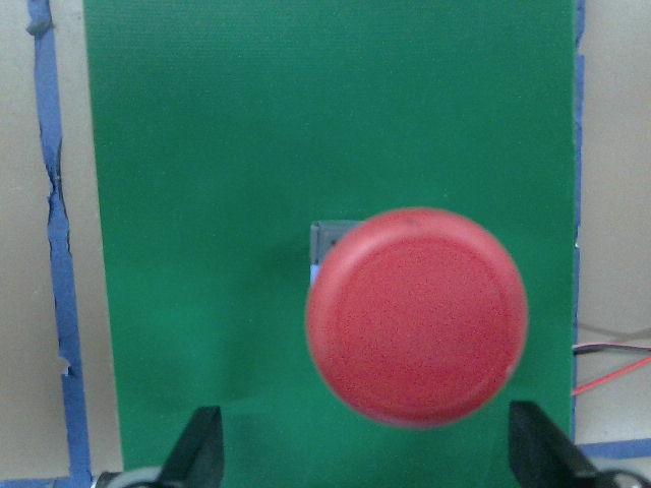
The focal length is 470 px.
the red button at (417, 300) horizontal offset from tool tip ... right: 13 mm
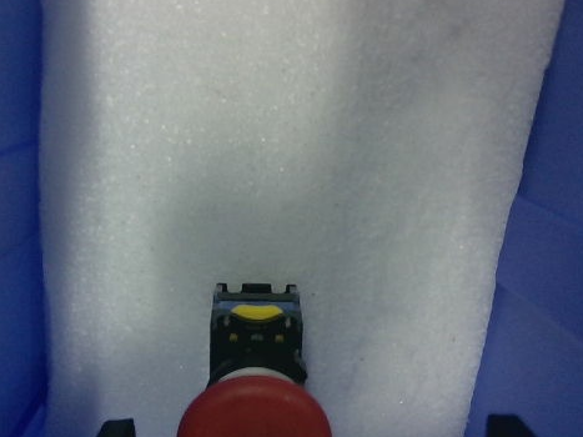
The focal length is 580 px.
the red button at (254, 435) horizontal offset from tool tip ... left: 14 mm
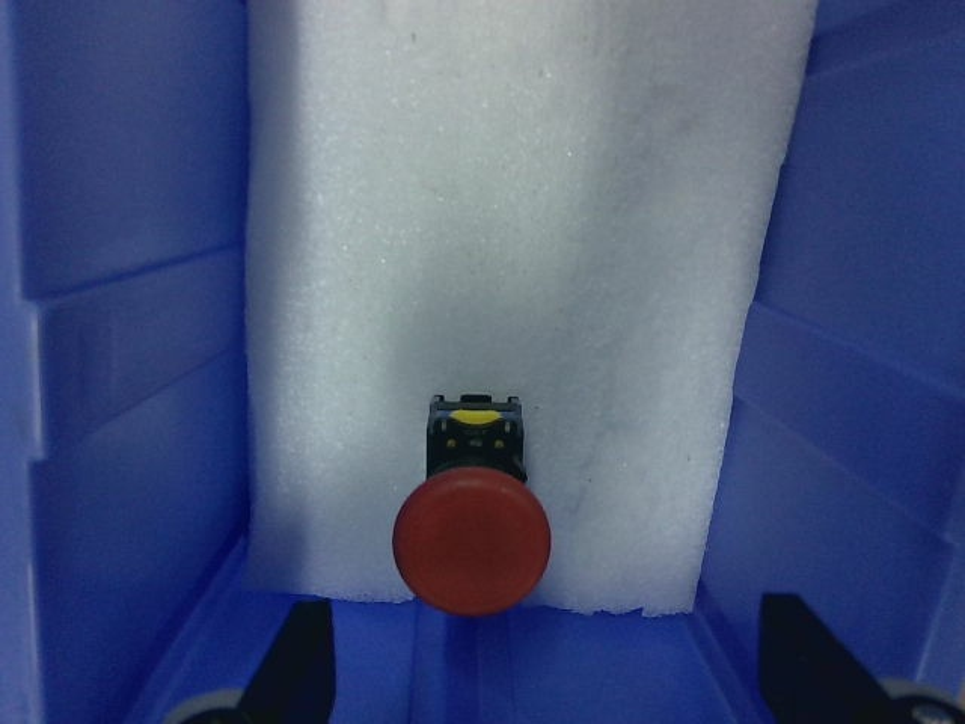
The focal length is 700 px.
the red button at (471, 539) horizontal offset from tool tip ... left: 16 mm
